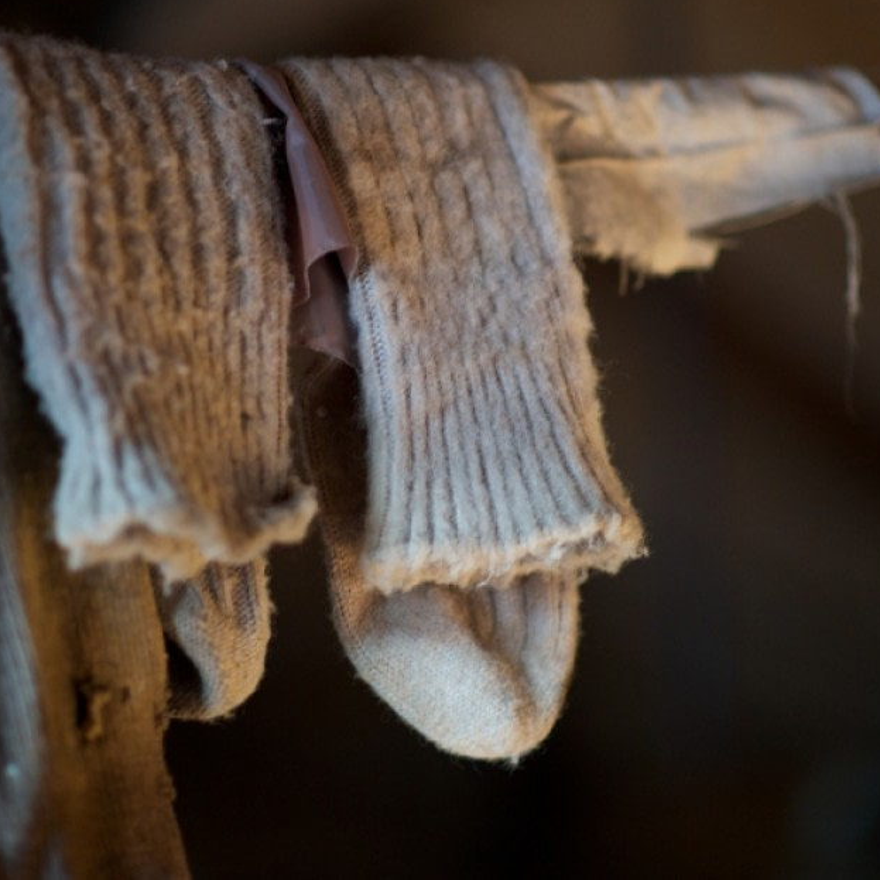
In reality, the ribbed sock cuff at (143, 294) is 8.4 cm wide.
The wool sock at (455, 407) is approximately 9.9 cm in width.
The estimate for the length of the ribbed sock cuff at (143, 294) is 16.5 cm.
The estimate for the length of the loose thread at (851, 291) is 9.1 cm.
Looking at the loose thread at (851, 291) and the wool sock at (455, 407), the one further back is the loose thread.
